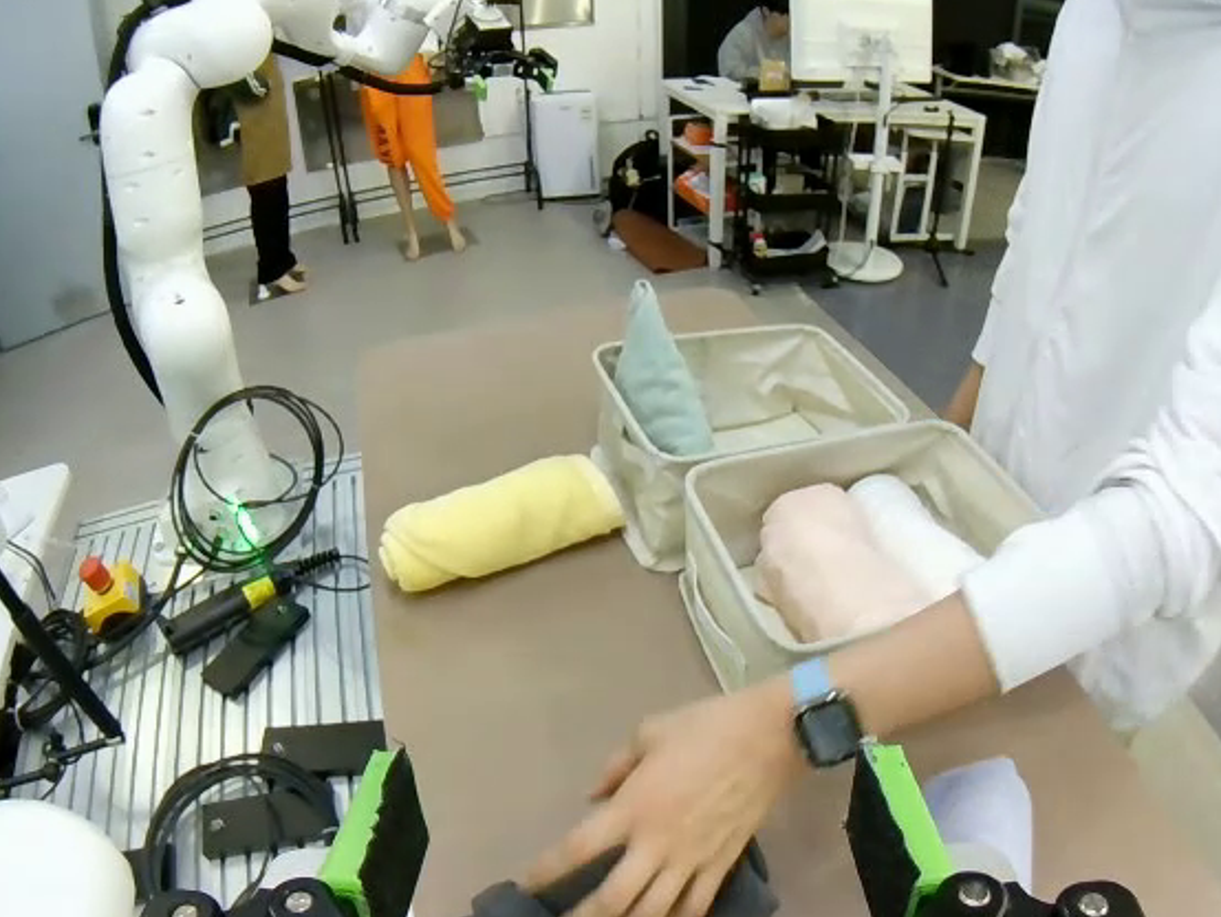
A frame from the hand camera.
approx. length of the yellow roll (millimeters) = 229
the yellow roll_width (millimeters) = 82
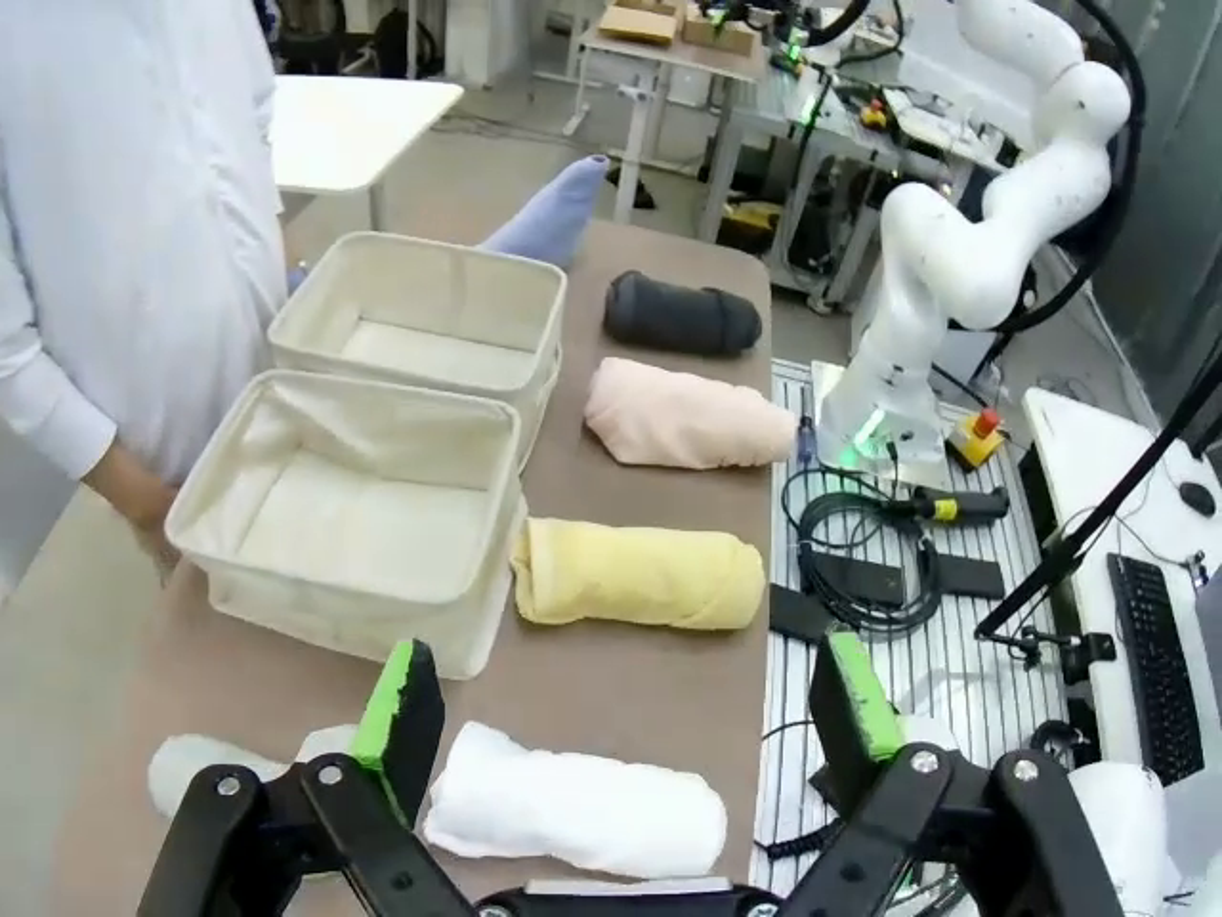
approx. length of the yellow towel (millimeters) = 234
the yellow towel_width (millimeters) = 87
